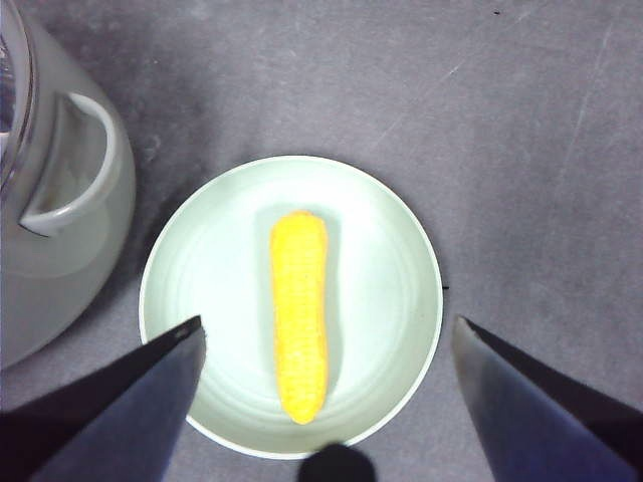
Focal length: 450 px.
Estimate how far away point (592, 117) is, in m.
0.364
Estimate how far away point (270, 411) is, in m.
0.303
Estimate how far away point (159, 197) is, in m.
0.352
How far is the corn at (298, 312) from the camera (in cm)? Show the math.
Actual size ≈ 13.5 cm
Opposite edges: (298, 211), (298, 423)
Size in pixels = 423 − 211 = 212 px
Depth = focal length × actual size ÷ size in pixels = 450 × 13.5 ÷ 212 = 28.7 cm
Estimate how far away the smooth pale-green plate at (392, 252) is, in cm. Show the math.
Actual size ≈ 20.2 cm
Opposite edges: (221, 175), (367, 435)
Size in pixels = √((367 − 221)² + (435 − 175)²) = 298 px
Depth = focal length × actual size ÷ size in pixels = 450 × 20.2 ÷ 298 = 30.5 cm
